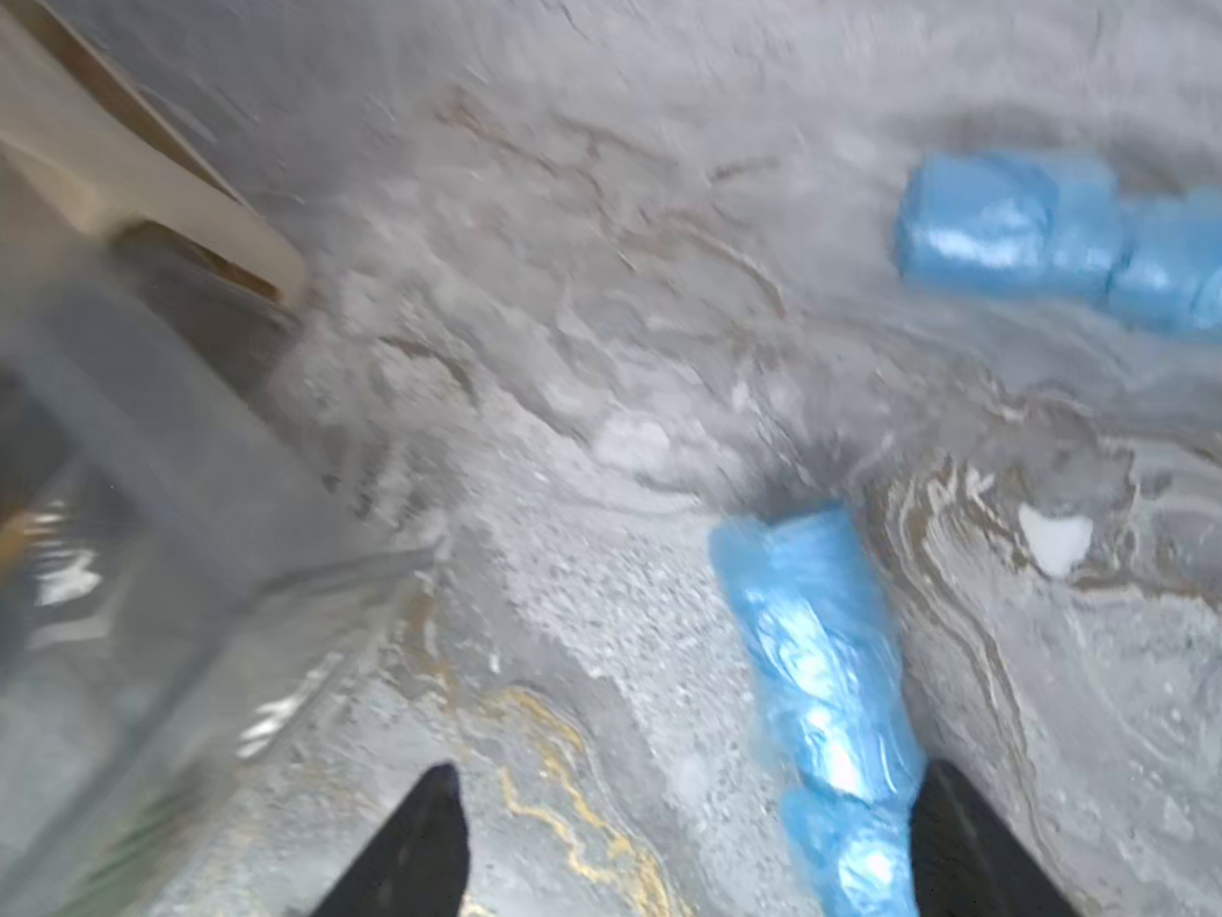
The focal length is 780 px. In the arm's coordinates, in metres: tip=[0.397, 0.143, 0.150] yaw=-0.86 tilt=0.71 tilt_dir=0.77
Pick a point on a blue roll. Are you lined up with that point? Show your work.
Blue roll: at (831, 721)
Where the gripper would land if lowered vertically: (722, 672)
Offset right in the image ≈ 0.028 m
Offset up in the image ≈ -0.007 m
Image right, in the arm's axes = (cos(yaw), sin(yaw)) = (cos(-0.86), sin(-0.86)) = (0.652, -0.758)
Image up, in the arm's axes = (-sin(yaw), cos(yaw)) = (0.758, 0.652)
Move = offset right × image right + offset up × image up = 0.028 × (0.652, -0.758) + (-0.007) × (0.758, 0.652) = (0.013, -0.026) m
New position = tip + move = (0.397, 0.143) + (0.013, -0.026) = (0.410, 0.117) m
Length of the move = √(0.013² + (-0.026)²) = 0.029 m
Lined up (within 0.02 m)? 0.029 ≥ 0.02, so no
